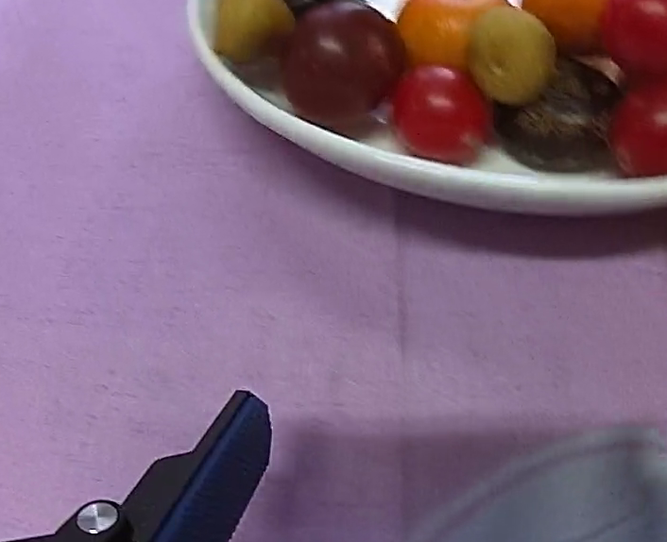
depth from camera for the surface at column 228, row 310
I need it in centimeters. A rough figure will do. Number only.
16

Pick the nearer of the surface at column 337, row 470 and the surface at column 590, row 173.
surface at column 337, row 470

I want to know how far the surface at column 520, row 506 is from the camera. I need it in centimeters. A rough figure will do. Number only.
12

